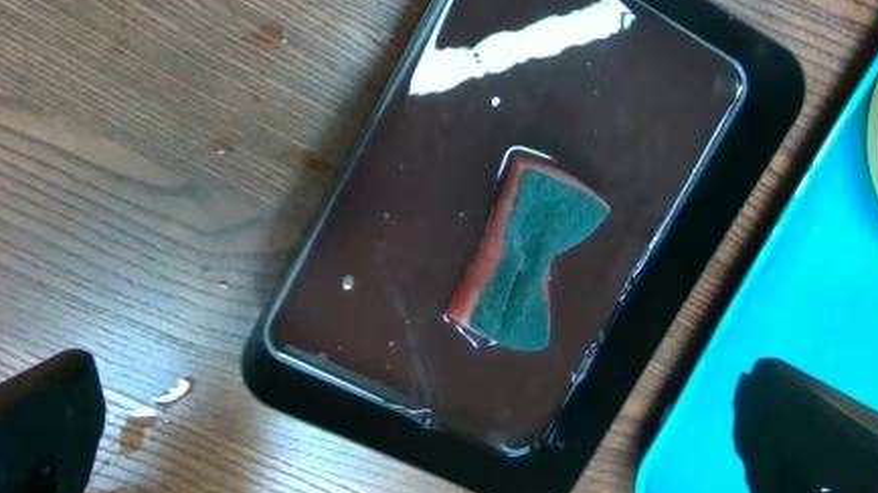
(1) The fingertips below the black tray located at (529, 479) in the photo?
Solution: No.
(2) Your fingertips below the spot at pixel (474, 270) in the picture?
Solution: Yes.
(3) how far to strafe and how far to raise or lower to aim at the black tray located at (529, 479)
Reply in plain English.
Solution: That's 6.0 cm right and 24.7 cm down.
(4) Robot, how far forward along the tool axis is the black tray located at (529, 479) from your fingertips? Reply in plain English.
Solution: It's 17.5 cm.
